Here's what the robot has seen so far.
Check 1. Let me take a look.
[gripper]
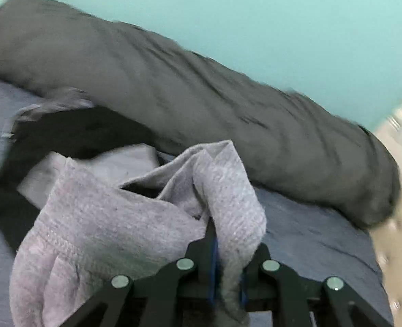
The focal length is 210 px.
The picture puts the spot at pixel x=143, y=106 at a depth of forty-eight centimetres.
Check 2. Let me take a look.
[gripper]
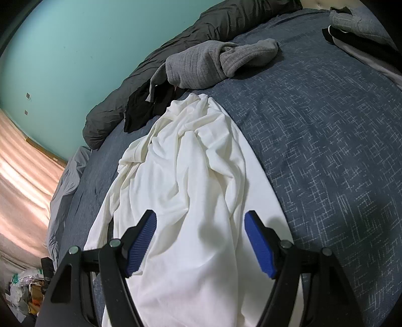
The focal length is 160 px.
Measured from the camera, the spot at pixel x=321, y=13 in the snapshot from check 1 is forty-eight centimetres away.
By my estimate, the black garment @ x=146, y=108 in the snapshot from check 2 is fifty-five centimetres from the camera.
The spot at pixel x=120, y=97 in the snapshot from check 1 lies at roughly forty-seven centimetres from the camera.
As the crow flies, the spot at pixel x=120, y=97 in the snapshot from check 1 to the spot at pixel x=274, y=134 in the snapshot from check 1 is forty-one centimetres.
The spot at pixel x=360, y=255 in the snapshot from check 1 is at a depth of fifty-two centimetres.
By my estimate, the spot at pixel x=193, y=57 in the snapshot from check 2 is thirty-five centimetres from the camera.
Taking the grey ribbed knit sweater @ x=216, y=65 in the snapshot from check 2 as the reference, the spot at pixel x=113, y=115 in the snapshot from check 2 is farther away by fifty-nine centimetres.
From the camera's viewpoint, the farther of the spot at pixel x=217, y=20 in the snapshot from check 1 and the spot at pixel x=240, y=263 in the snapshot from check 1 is the spot at pixel x=217, y=20 in the snapshot from check 1.
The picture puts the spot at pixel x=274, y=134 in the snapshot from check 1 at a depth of fifty-four centimetres.
